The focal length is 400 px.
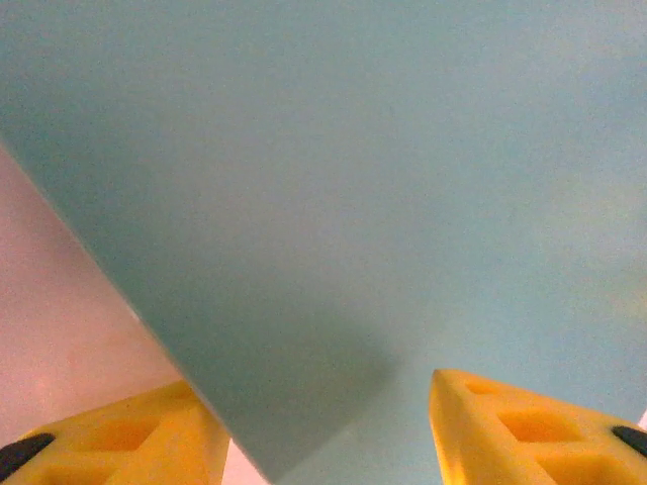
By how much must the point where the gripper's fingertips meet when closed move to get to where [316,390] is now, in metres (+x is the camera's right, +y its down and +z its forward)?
(-0.003, 0.001, 0.002)

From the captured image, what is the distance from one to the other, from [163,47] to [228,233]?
3.6 cm

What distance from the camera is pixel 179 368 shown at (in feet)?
0.254

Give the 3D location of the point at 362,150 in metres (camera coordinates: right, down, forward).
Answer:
(0.009, -0.022, 0.096)

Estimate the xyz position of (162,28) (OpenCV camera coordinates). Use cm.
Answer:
(-2.9, -3.8, 7.0)

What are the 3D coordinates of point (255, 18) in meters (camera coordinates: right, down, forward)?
(-0.014, -0.044, 0.078)

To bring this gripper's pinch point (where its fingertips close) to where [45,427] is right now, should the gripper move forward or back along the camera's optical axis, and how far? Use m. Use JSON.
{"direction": "back", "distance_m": 0.027}

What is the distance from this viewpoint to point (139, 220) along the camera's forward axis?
7.1 cm

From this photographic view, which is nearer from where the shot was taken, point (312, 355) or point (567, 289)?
point (312, 355)

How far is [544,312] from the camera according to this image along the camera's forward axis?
152 mm

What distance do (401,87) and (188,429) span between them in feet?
0.296

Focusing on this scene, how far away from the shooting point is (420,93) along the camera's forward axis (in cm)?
10.4

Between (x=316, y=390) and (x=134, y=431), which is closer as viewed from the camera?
(x=134, y=431)

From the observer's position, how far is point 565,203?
14.7 cm

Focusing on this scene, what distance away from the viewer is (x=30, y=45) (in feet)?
0.201

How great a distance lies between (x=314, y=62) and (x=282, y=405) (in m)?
0.078

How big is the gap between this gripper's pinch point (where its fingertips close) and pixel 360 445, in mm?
25

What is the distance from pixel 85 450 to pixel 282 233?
51mm

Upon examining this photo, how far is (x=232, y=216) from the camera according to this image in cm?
8.0

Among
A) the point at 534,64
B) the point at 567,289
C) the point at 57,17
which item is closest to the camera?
the point at 57,17

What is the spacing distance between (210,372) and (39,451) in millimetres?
29

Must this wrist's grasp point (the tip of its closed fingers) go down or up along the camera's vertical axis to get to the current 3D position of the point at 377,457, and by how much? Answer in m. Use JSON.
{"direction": "down", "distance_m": 0.025}

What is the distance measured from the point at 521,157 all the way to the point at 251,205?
95 millimetres

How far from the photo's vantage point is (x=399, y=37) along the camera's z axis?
99 millimetres

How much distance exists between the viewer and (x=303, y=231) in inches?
3.53

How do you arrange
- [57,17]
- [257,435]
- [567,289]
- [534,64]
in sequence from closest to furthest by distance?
[57,17]
[257,435]
[534,64]
[567,289]
